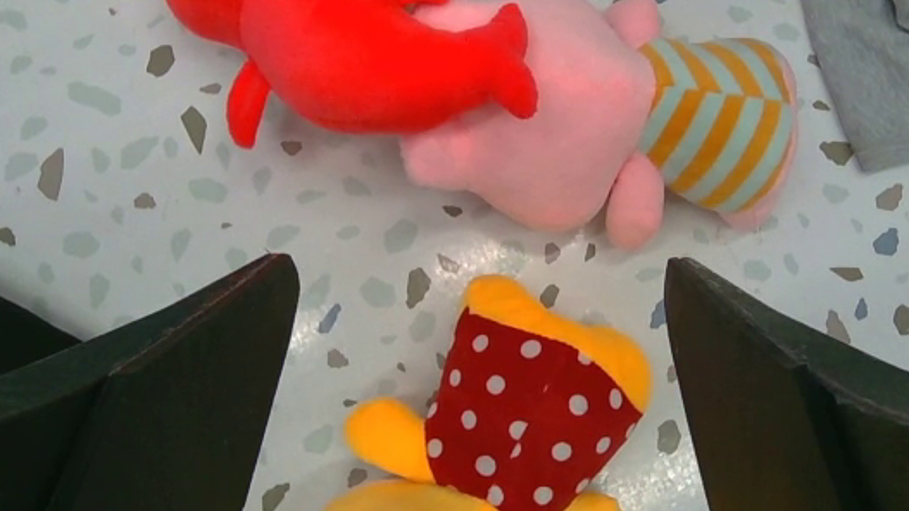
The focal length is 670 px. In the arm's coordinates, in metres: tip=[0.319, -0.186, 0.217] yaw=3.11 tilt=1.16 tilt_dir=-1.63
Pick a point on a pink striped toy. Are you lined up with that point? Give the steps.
Pink striped toy: at (592, 111)
Spot straight below the gripper: (474, 326)
Offset right in the image ≈ 0.050 m
Offset up in the image ≈ 0.089 m
Image right, in the arm's axes = (cos(yaw), sin(yaw)) = (cos(3.11), sin(3.11)) = (-1.000, 0.032)
Image up, in the arm's axes = (-sin(yaw), cos(yaw)) = (-0.032, -1.000)
Move = offset right * image right + offset up * image up = 0.050 * (-1.000, 0.032) + 0.089 * (-0.032, -1.000) = (-0.053, -0.087) m
Goal = tip + move = (0.319, -0.186) + (-0.053, -0.087) = (0.266, -0.273) m
Length of the move = sqrt((-0.053)^2 + (-0.087)^2) = 0.102 m
Lined up (within 0.02 m)? 0.102 >= 0.02, so no
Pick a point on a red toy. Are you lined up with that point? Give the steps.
Red toy: at (299, 0)
Spot straight below the gripper: (474, 326)
Offset right in the image ≈ -0.075 m
Offset up in the image ≈ 0.129 m
Image right, in the arm's axes = (cos(yaw), sin(yaw)) = (cos(3.11), sin(3.11)) = (-1.000, 0.032)
Image up, in the arm's axes = (-sin(yaw), cos(yaw)) = (-0.032, -1.000)
Move = offset right * image right + offset up * image up = -0.075 * (-1.000, 0.032) + 0.129 * (-0.032, -1.000) = (0.071, -0.131) m
Goal = tip + move = (0.319, -0.186) + (0.071, -0.131) = (0.390, -0.317) m
Length of the move = sqrt(0.071^2 + (-0.131)^2) = 0.149 m
Lined up (within 0.02 m)? 0.149 >= 0.02, so no
